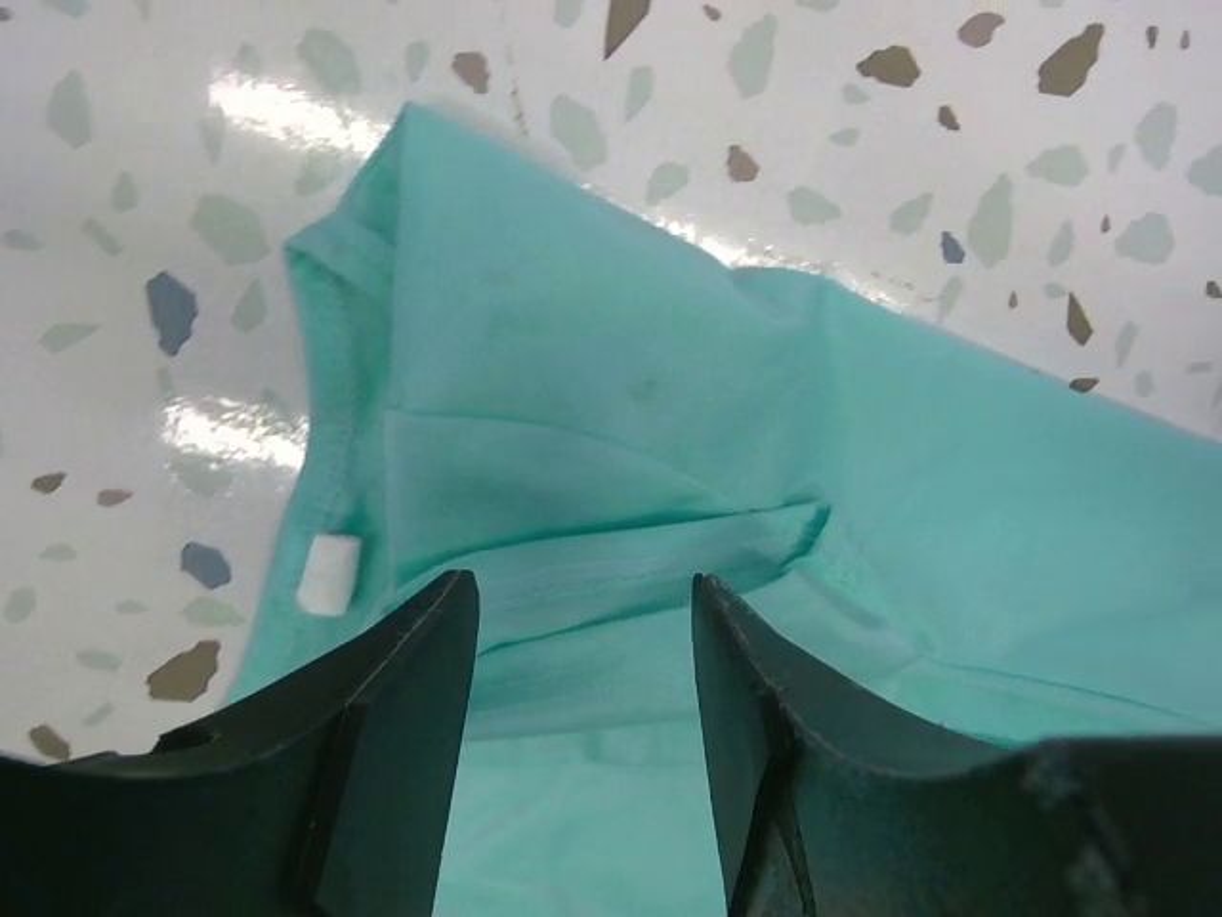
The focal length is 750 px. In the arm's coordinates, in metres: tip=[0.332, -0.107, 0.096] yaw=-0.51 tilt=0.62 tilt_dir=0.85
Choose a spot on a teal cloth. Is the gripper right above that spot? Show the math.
Teal cloth: at (579, 411)
Where the gripper would land: (559, 504)
Offset right in the picture ≈ 0.005 m
Offset up in the picture ≈ 0.026 m
Picture right, in the arm's axes = (cos(yaw), sin(yaw)) = (cos(-0.51), sin(-0.51)) = (0.873, -0.488)
Picture up, in the arm's axes = (-sin(yaw), cos(yaw)) = (0.488, 0.873)
Move = offset right × picture right + offset up × picture up = 0.005 × (0.873, -0.488) + 0.026 × (0.488, 0.873) = (0.017, 0.020) m
Goal = tip + move = (0.332, -0.107) + (0.017, 0.020) = (0.349, -0.087) m
Distance to move = √(0.017² + 0.020²) = 0.026 m
Lined up (within 0.02 m)? 0.026 ≥ 0.02, so no
